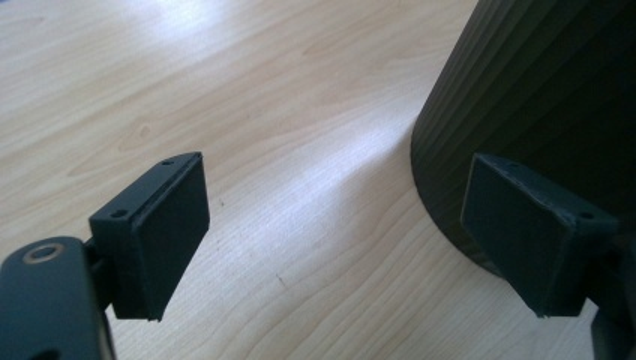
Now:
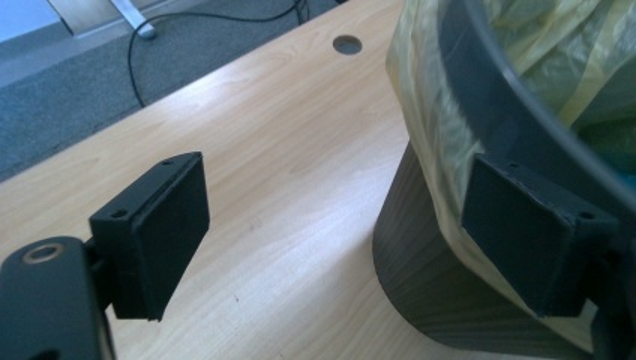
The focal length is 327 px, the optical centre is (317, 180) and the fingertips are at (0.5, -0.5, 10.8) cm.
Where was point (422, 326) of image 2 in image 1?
[472, 254]
